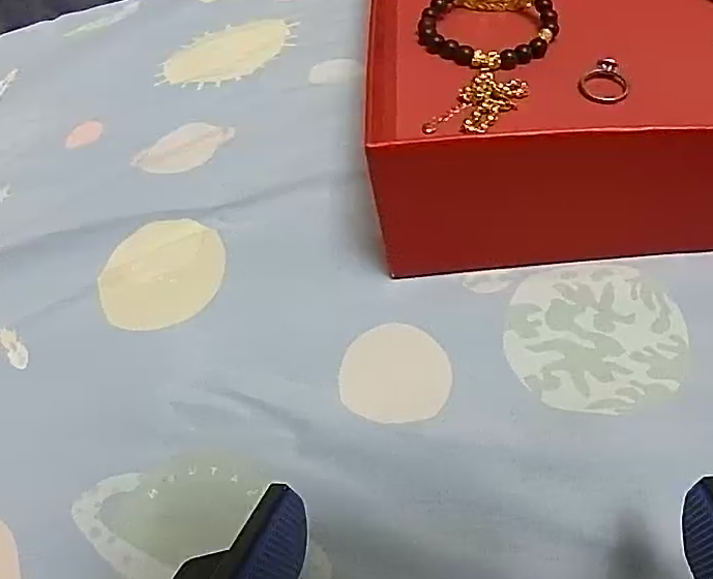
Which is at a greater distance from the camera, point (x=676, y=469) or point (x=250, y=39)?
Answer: point (x=250, y=39)
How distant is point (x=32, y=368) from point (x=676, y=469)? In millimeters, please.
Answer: about 192 millimetres
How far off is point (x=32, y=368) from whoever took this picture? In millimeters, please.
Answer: about 190 millimetres
